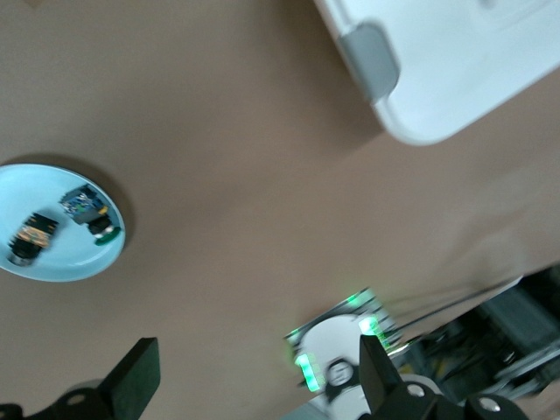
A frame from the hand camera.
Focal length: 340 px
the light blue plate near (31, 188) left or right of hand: left
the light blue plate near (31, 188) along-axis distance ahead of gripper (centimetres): 27.5
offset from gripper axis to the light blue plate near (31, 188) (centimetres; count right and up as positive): -31.3, 7.1
